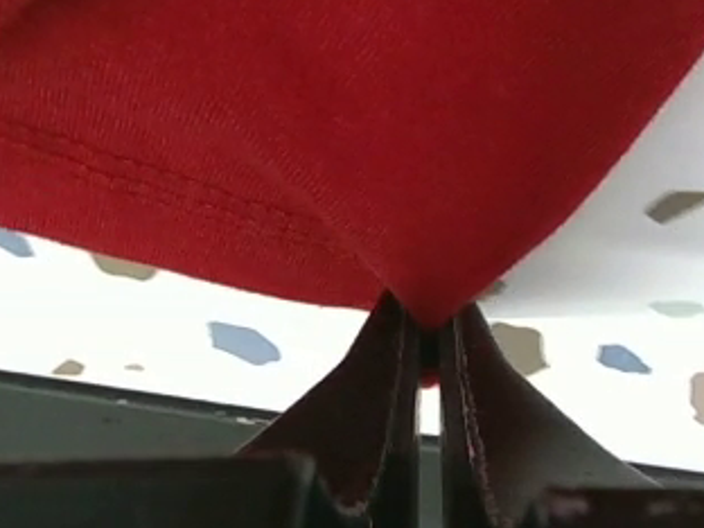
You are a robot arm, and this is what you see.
For the surface at 283,382 and the surface at 599,75, how much farther from the camera is the first? Measure in inches. Just the number.
3.0
Distance of the surface at 183,276 from the lens? Measure in inches. Just the number.
6.2
is the camera less than 5 inches away from the surface at 129,407
Answer yes or no.
no
please estimate depth for the surface at 186,217
Measure in inches. Just the number.
5.3
Out of the surface at 562,57 and the surface at 89,122, which one is the farther away?
surface at 89,122
